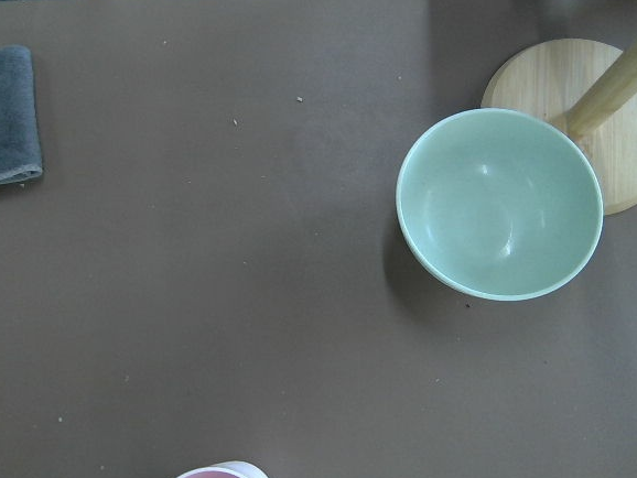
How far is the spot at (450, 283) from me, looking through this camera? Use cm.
32.6
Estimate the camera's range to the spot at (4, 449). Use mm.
360
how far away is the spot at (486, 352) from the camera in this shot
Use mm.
371
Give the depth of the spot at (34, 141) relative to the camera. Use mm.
410
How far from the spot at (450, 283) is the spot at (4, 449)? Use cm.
33.3
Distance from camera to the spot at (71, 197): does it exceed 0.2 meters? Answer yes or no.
Yes
